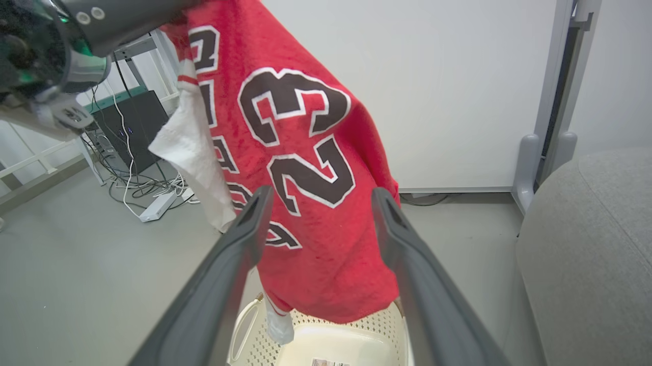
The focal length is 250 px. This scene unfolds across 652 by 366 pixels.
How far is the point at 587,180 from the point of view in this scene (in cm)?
32.6

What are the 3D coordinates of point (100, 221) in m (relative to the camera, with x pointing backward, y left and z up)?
(-1.281, 1.191, -0.209)

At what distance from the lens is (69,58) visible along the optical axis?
87 millimetres

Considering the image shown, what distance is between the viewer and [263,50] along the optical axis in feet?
0.425

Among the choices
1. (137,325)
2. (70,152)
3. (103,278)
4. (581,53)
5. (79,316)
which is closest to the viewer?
(581,53)

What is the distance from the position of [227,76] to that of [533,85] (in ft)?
2.289

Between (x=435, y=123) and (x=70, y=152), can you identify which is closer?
(x=435, y=123)

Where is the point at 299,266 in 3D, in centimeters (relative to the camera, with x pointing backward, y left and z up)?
(-17.4, 1.8, -5.8)

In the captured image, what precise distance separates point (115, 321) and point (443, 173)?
108.9 centimetres

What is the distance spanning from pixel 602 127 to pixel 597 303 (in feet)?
1.811

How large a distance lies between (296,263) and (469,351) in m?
0.136

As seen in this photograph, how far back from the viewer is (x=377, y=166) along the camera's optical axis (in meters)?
0.162

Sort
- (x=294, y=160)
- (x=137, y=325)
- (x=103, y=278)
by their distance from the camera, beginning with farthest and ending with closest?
(x=103, y=278) > (x=137, y=325) > (x=294, y=160)

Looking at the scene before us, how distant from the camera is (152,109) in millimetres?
1815

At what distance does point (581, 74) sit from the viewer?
51.3 cm

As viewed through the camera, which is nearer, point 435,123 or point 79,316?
point 435,123

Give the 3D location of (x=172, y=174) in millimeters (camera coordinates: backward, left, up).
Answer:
(-1569, 962, 53)

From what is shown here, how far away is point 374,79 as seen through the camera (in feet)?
2.117

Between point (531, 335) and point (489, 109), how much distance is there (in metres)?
0.507

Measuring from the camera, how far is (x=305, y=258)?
6.56 inches

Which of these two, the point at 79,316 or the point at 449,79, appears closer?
the point at 449,79

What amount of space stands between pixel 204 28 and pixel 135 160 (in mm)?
1968

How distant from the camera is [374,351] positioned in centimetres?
50.2
